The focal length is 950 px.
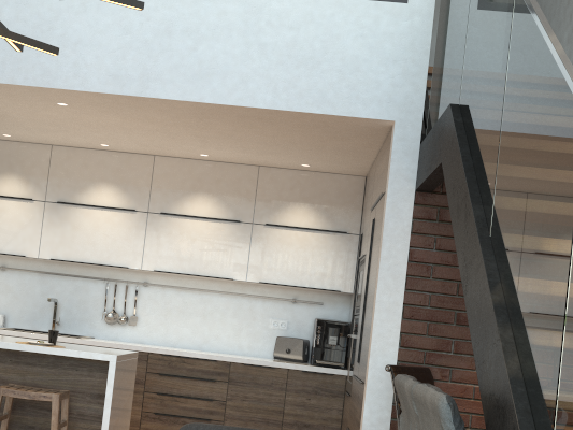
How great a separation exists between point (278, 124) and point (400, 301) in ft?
4.58

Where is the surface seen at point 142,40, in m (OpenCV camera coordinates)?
(-0.87, -1.05, 5.75)

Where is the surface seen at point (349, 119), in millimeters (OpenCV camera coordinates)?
(374, -563, 5781)

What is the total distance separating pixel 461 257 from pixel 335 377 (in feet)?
12.2

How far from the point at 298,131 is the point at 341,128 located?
0.35m

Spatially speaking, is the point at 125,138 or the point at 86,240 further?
the point at 86,240

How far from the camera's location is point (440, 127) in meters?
4.87

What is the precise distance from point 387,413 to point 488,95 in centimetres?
229

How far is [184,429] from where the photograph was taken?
4215mm

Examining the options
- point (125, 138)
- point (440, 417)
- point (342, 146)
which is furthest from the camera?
point (125, 138)

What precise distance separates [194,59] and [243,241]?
228cm

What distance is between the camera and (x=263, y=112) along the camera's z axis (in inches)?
229

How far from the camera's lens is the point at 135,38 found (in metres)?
5.76

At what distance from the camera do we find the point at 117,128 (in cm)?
680

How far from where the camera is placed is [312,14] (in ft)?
18.9

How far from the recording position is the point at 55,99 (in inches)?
238

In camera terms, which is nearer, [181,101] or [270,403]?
[181,101]

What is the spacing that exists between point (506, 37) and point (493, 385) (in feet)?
4.58

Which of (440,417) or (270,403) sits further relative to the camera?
(270,403)

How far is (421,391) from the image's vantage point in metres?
3.32

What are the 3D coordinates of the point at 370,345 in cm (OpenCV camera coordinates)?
(49, 76, 558)

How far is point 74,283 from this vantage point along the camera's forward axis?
7982 millimetres

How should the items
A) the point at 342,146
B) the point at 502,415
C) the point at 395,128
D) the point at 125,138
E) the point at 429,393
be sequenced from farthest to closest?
the point at 125,138
the point at 342,146
the point at 395,128
the point at 429,393
the point at 502,415
